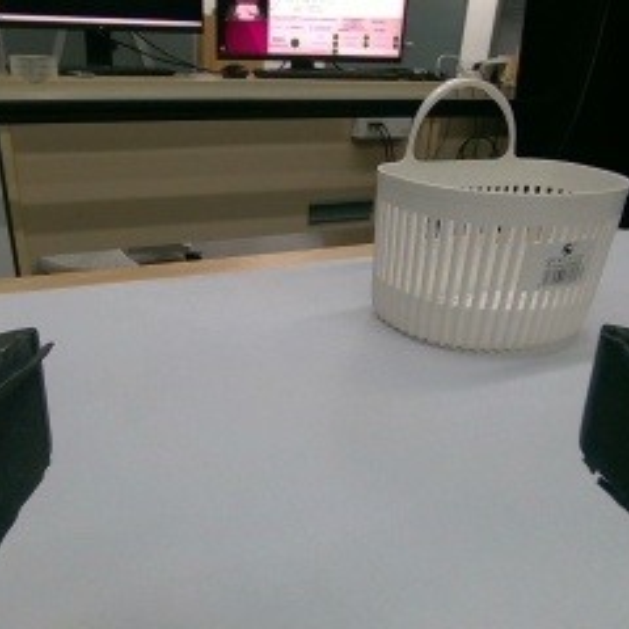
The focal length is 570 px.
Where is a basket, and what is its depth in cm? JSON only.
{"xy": [496, 229], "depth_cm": 31.3}
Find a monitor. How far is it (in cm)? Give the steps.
Position in the image: (294, 32)
Edge pixels: (216, 34), (404, 34)
Span in the image = 404 - 216 = 188 px
Physical span ≈ 61.1 cm
Distance from the camera = focal length · physical span / span in the image = 570 · 61.1 / 188 = 185.2 cm
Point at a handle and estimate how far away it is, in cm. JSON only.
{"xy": [457, 85], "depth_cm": 38.3}
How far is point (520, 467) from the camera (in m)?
0.251
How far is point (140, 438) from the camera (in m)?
0.265
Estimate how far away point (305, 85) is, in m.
1.511
